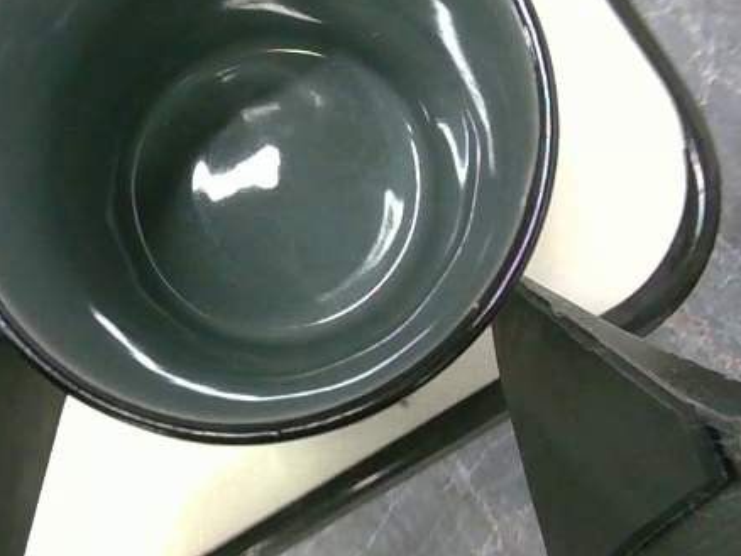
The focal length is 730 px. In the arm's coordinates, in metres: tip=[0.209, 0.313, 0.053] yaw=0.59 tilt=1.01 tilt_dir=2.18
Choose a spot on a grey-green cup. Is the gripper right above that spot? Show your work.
Grey-green cup: pixel (247, 129)
Where the gripper would land: (282, 290)
Offset right in the picture ≈ -0.006 m
Offset up in the picture ≈ 0.031 m
Picture right, in the arm's axes = (cos(yaw), sin(yaw)) = (cos(0.59), sin(0.59)) = (0.831, 0.556)
Picture up, in the arm's axes = (-sin(yaw), cos(yaw)) = (-0.556, 0.831)
Move = offset right × picture right + offset up × picture up = -0.006 × (0.831, 0.556) + 0.031 × (-0.556, 0.831) = (-0.022, 0.022) m
Goal = tip + move = (0.209, 0.313) + (-0.022, 0.022) = (0.187, 0.335) m
Length of the move = √((-0.022)² + 0.022²) = 0.031 m
Lined up (within 0.02 m)? 0.031 ≥ 0.02, so no
